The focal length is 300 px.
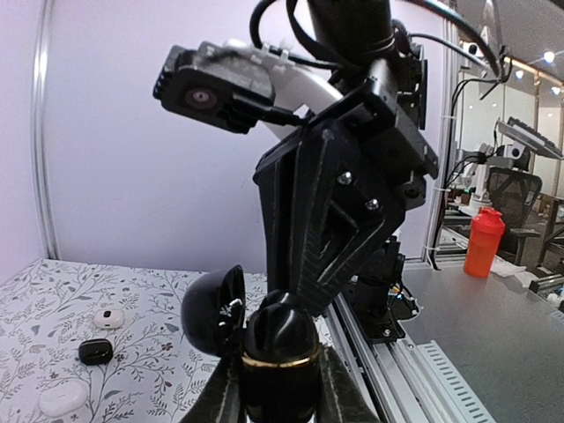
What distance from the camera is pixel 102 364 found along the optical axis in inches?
13.27

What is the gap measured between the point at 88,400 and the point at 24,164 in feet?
1.966

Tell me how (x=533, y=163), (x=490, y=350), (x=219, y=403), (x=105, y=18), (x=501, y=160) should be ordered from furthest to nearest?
(x=533, y=163) > (x=501, y=160) > (x=105, y=18) > (x=490, y=350) > (x=219, y=403)

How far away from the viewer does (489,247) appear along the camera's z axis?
0.611 m

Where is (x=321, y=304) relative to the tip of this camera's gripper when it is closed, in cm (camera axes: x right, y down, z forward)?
(1.8, -1.0, 3.1)

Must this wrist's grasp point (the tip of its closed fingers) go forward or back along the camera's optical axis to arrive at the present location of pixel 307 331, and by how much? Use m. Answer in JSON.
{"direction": "back", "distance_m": 0.018}

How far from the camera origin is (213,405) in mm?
61

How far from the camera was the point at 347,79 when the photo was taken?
0.187m

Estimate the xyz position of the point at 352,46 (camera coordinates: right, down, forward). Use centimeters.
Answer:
(4.8, -10.4, 17.1)

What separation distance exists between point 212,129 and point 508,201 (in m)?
1.990

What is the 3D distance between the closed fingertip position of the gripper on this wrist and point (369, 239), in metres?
0.075

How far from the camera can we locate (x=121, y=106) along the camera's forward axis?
1.968ft

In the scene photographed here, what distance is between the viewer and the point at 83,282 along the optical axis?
1.784 ft

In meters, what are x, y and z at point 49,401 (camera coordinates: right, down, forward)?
(-0.269, 0.227, 0.228)

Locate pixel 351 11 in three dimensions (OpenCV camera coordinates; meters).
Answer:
(0.043, -0.118, 0.152)

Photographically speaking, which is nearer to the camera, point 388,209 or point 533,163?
point 388,209

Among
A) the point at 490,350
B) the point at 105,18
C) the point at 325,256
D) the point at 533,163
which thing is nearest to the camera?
the point at 325,256

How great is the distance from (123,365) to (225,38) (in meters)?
0.642

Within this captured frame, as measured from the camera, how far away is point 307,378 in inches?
2.72

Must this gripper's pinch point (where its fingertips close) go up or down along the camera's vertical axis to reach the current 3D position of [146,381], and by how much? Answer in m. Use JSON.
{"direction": "down", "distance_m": 0.178}

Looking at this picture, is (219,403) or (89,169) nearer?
(219,403)

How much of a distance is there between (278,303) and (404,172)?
10.0 centimetres

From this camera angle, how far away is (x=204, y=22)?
1.855 ft

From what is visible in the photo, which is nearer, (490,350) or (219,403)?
(219,403)

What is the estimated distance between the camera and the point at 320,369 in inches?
2.93

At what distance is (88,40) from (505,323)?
1103mm
